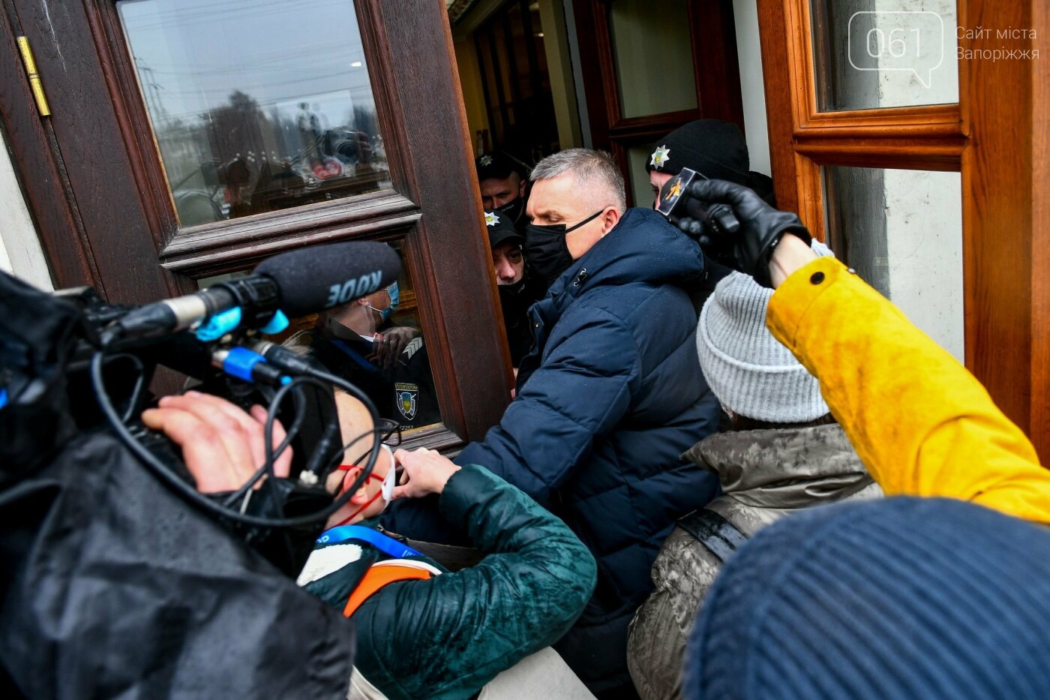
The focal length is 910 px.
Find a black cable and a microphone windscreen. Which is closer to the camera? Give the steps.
Black cable: pixel (193, 491), depth ≈ 76.6 cm
Microphone windscreen: pixel (331, 274), depth ≈ 92.5 cm
Depths: 76.6 < 92.5
Closer to the camera: black cable
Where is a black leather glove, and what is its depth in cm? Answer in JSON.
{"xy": [751, 226], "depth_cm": 127.8}
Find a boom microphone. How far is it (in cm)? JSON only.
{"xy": [275, 288], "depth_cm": 90.8}
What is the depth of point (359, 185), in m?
1.681
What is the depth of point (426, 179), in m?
1.669
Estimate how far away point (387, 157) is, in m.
1.675
